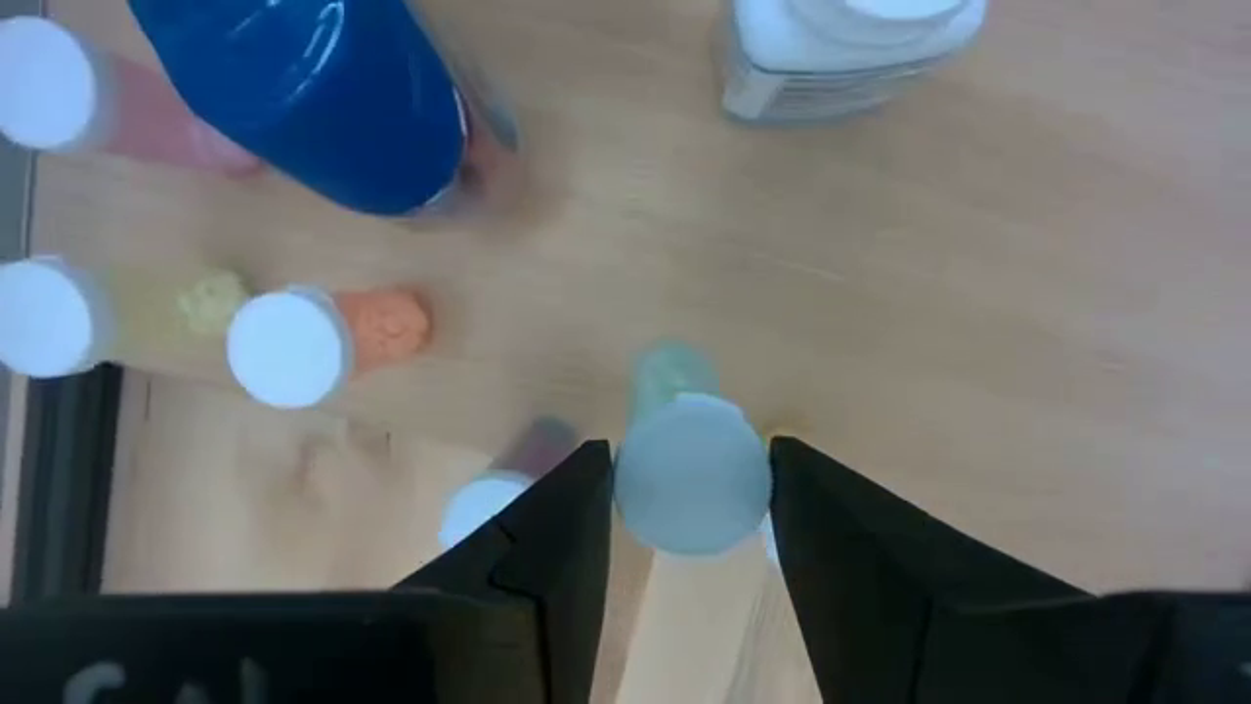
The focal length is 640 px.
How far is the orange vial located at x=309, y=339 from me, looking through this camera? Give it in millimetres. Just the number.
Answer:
137
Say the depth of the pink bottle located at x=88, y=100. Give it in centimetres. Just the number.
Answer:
13.2
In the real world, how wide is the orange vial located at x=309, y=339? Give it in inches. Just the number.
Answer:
0.9
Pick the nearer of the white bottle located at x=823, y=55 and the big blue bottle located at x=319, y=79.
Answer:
big blue bottle
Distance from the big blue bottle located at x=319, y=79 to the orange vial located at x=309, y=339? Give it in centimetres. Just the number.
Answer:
5.9
